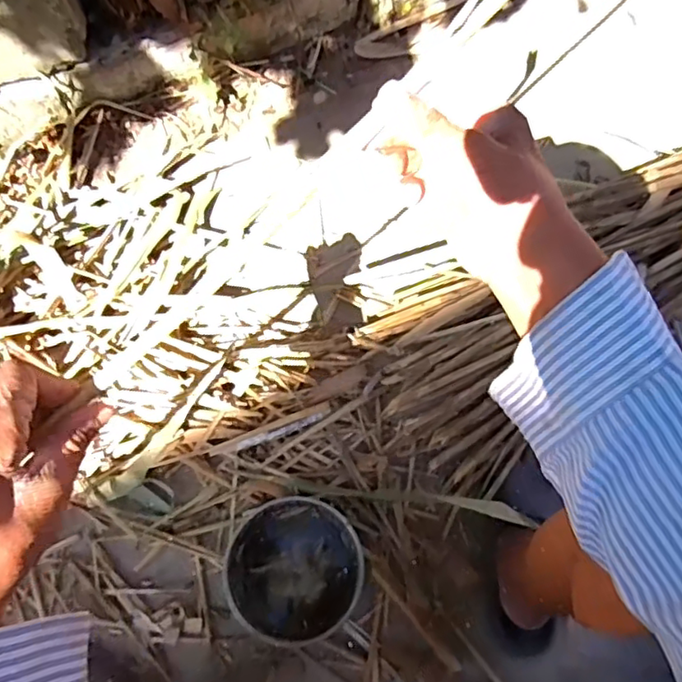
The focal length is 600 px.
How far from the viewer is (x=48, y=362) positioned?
806 millimetres

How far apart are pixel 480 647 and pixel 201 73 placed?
3.095 feet

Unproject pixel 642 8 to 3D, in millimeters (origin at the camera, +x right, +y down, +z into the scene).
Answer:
(574, -632, 1129)

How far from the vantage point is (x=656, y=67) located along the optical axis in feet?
3.60

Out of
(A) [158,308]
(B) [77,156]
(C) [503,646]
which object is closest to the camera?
(C) [503,646]

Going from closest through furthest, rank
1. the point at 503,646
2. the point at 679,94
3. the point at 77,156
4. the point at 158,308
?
the point at 503,646
the point at 158,308
the point at 77,156
the point at 679,94

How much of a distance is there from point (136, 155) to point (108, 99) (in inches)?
4.00

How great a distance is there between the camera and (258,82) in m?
1.01

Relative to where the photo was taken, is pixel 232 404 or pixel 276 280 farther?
pixel 276 280

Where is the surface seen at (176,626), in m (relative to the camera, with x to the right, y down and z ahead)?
(-0.201, 0.350, 0.731)

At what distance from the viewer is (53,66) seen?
2.919 feet

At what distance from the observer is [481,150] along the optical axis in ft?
1.01

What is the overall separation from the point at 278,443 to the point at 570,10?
3.178 ft

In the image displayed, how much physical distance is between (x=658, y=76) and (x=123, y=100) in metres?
0.95

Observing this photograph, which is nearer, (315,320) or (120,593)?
(120,593)

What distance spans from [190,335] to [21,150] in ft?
1.37

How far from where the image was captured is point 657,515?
0.30m

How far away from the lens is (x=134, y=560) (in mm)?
762

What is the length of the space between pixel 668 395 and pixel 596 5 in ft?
3.63

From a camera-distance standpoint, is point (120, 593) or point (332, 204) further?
point (332, 204)

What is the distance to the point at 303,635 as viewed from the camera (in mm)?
728

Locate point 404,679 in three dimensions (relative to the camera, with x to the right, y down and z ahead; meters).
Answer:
(0.078, 0.416, 0.731)

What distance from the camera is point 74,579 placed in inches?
29.49
